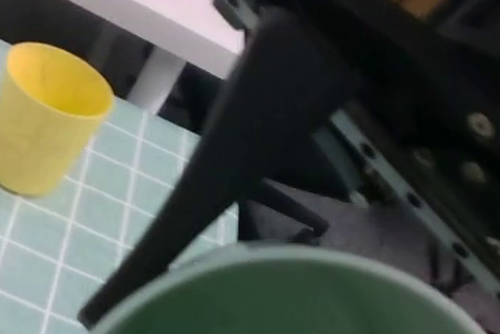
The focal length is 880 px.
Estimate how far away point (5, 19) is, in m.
2.124
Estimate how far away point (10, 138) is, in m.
0.576
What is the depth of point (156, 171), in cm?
71.3
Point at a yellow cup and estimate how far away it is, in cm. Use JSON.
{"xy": [32, 109], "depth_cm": 55.2}
